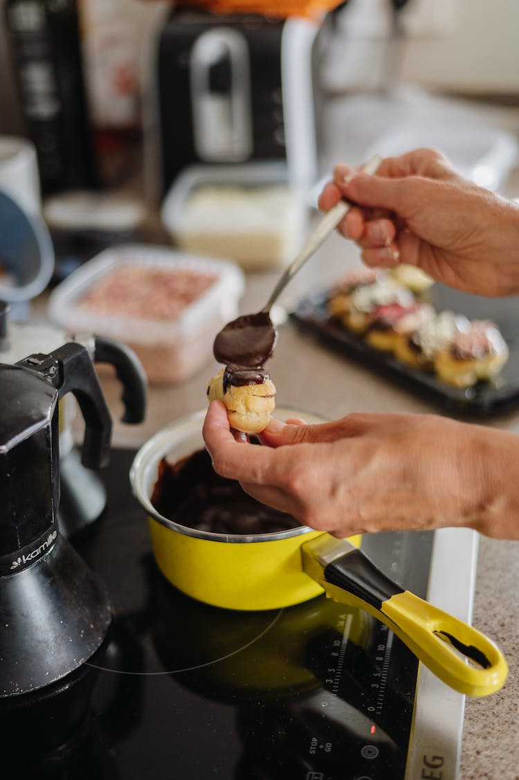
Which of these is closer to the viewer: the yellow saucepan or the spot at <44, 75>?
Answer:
yellow saucepan
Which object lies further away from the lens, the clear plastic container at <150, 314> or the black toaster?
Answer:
black toaster
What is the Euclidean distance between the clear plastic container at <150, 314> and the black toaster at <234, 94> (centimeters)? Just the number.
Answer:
34.4
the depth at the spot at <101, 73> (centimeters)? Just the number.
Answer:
141.1
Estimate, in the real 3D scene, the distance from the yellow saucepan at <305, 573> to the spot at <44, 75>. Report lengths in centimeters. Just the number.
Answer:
74.1
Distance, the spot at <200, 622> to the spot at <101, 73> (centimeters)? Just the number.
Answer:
82.8
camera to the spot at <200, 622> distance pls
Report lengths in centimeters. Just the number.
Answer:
79.0
